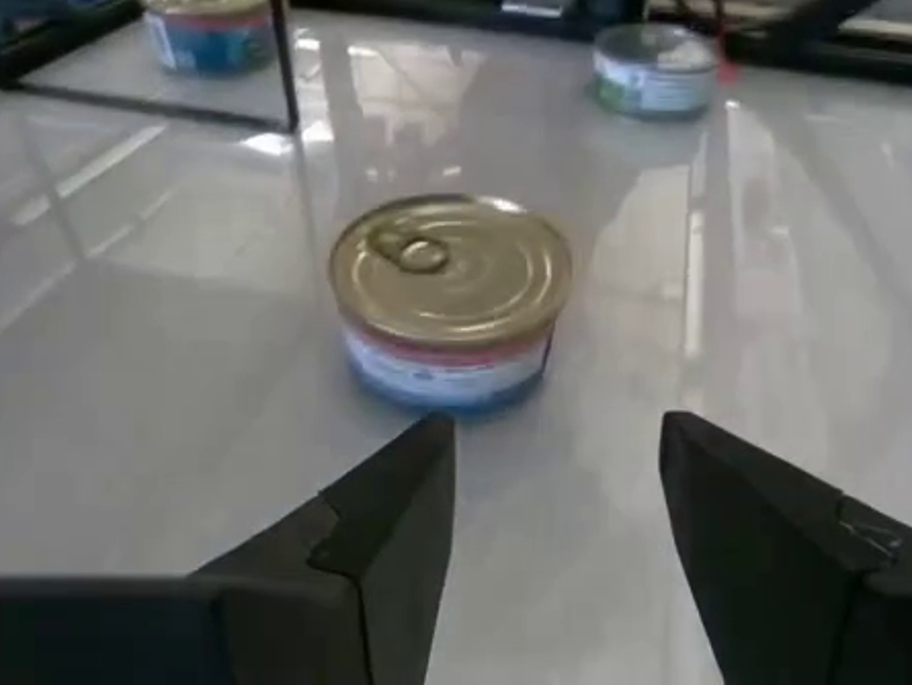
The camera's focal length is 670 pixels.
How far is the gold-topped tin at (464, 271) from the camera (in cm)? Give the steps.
True size: about 8.4 cm
Opposite edges: (330, 271), (570, 271)
Apparent size = 570 - 330 = 240 px
Distance = focal length * true size / apparent size = 670 * 8.4 / 240 = 23.4 cm
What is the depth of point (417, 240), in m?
0.247
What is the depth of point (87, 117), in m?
0.399
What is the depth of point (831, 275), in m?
0.319
